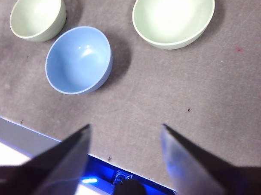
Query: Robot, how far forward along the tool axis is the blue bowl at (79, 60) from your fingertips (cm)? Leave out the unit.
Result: 30.5
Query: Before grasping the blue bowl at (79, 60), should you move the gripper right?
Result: Nope
